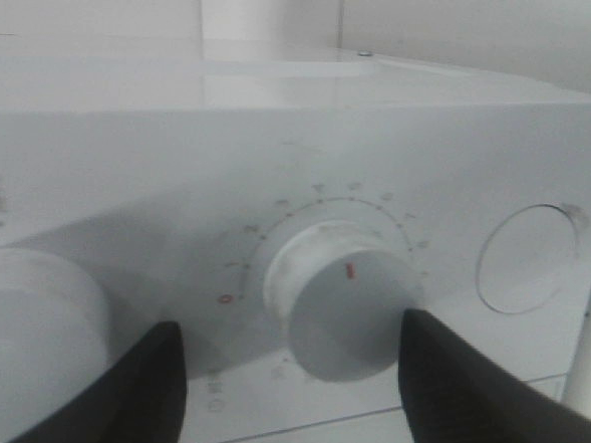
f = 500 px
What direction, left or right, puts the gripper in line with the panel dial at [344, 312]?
right

